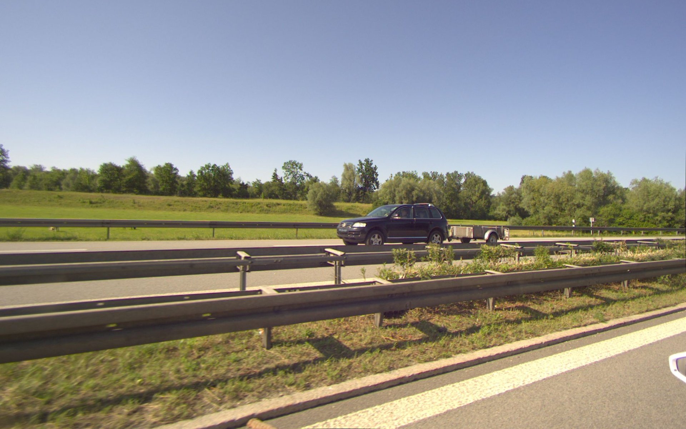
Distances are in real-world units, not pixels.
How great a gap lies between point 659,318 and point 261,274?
6.51 meters

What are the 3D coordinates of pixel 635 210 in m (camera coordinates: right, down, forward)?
(63.70, -1.43, 77.31)

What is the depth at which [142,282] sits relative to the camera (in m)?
5.73

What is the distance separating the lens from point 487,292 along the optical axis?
15.1ft

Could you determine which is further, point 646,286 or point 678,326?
point 646,286

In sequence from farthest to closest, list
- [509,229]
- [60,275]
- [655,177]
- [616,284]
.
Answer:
[655,177] > [509,229] > [616,284] > [60,275]

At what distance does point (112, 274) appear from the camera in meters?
3.97

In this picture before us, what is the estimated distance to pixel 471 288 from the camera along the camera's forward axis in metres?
4.45

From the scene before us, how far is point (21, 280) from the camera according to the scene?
3.62 metres

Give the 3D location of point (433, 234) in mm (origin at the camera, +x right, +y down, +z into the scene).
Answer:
(3447, 651, 13823)

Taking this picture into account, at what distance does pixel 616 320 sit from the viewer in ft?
16.7

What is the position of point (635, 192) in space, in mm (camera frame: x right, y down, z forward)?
(62466, -5129, 75722)

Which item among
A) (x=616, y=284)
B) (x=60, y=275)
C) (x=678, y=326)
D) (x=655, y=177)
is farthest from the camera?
(x=655, y=177)

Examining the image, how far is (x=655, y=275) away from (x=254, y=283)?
8283 millimetres

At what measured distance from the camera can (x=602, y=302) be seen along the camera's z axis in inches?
224

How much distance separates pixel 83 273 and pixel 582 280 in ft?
23.2

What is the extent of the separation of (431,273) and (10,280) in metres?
4.73

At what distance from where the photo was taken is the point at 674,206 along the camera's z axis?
238ft

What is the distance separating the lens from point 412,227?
1357 cm

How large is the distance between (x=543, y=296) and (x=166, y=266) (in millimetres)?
5675

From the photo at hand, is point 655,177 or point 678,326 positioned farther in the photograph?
point 655,177

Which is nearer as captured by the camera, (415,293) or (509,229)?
(415,293)

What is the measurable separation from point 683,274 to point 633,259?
3.44 m
